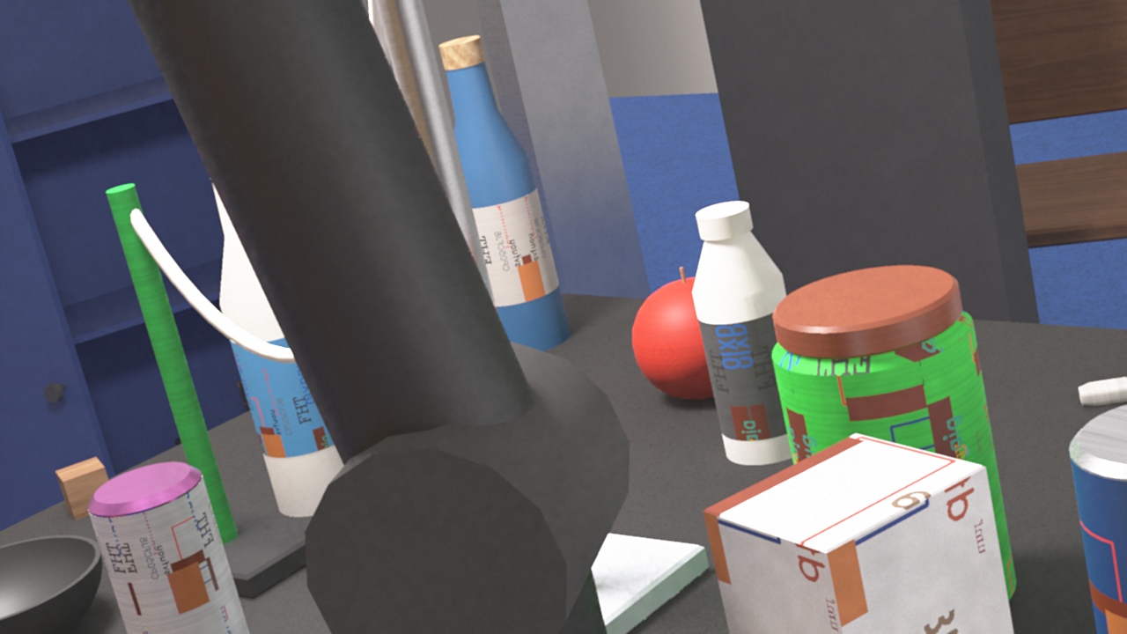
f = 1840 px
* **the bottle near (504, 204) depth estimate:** 1.32 metres.
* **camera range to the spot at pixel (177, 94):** 0.62 metres.
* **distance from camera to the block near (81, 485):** 1.22 metres.
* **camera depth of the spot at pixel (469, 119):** 1.31 metres.
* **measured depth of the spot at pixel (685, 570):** 0.92 metres.
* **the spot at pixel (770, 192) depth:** 2.72 metres.
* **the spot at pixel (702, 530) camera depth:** 0.98 metres.
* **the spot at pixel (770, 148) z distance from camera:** 2.69 metres.
